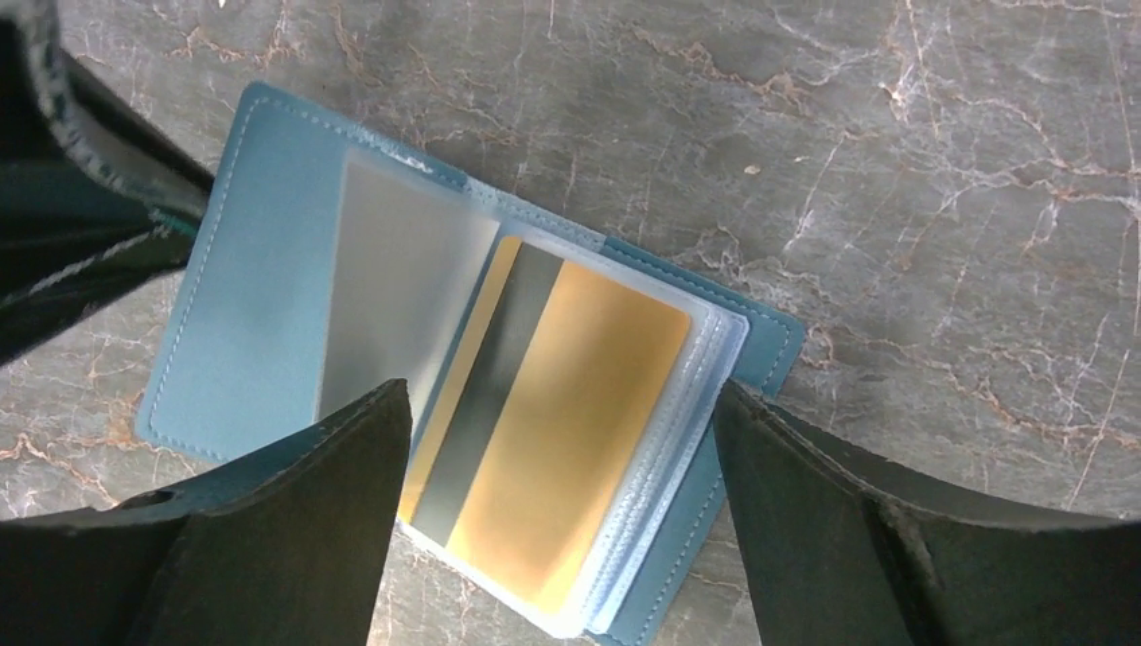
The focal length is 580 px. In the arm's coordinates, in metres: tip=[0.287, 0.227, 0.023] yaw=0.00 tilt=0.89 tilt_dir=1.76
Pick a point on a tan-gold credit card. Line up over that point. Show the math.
Tan-gold credit card: at (568, 349)
Spot straight below the gripper: (561, 390)
Gap right in the image ≈ 0.003 m
Gap up in the image ≈ 0.011 m
Image right, in the arm's axes = (cos(yaw), sin(yaw)) = (cos(0.00), sin(0.00)) = (1.000, 0.000)
Image up, in the arm's axes = (-sin(yaw), cos(yaw)) = (0.000, 1.000)
Move = gap right · image right + gap up · image up = 0.003 · (1.000, 0.000) + 0.011 · (0.000, 1.000) = (0.003, 0.011) m
Target = tip + move = (0.287, 0.227) + (0.003, 0.011) = (0.290, 0.238) m
Distance to move = √(0.003² + 0.011²) = 0.011 m
Lined up to begin with (within 0.02 m)? 0.011 < 0.02, so yes
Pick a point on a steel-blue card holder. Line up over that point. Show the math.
Steel-blue card holder: at (232, 397)
Spot straight below the gripper: (561, 390)
Gap right in the image ≈ -0.088 m
Gap up in the image ≈ -0.003 m
Image right, in the arm's axes = (cos(yaw), sin(yaw)) = (cos(0.00), sin(0.00)) = (1.000, 0.000)
Image up, in the arm's axes = (-sin(yaw), cos(yaw)) = (0.000, 1.000)
Move = gap right · image right + gap up · image up = -0.088 · (1.000, 0.000) + (-0.003) · (0.000, 1.000) = (-0.088, -0.003) m
Target = tip + move = (0.287, 0.227) + (-0.088, -0.003) = (0.199, 0.224) m
Distance to move = √((-0.088)² + (-0.003)²) = 0.088 m
Lined up to begin with (within 0.02 m)? 0.088 ≥ 0.02, so no
